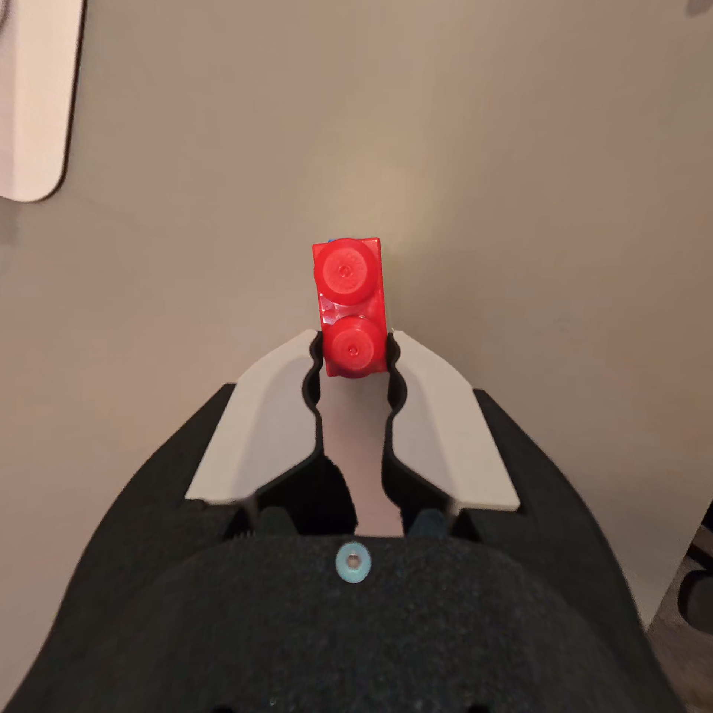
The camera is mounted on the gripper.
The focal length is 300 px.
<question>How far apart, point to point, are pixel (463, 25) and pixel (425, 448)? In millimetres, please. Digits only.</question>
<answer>261</answer>
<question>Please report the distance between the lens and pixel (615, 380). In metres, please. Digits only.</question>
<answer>0.222</answer>
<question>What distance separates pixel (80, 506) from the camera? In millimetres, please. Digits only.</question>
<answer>245</answer>
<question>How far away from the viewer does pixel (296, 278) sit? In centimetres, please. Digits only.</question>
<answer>21.4</answer>
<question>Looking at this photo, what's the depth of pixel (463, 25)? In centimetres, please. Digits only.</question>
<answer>18.7</answer>
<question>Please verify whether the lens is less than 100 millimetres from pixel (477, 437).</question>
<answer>yes</answer>
